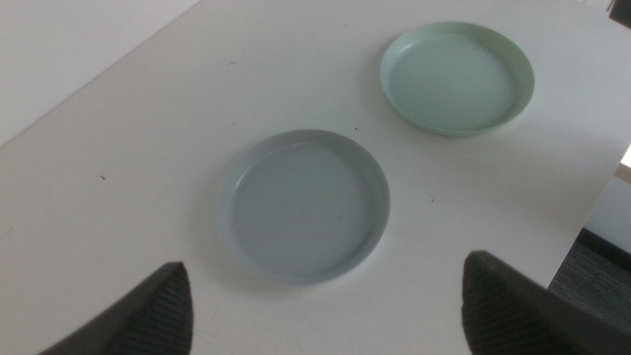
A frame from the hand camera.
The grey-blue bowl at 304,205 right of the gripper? No
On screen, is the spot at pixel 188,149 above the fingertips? Yes.
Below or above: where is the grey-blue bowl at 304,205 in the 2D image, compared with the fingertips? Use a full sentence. The grey-blue bowl at 304,205 appears above the fingertips in the 2D image.
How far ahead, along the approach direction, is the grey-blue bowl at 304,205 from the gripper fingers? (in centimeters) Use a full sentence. Along the gripper's pointing direction, the grey-blue bowl at 304,205 lies ahead of the fingertips by 35.3 centimeters.
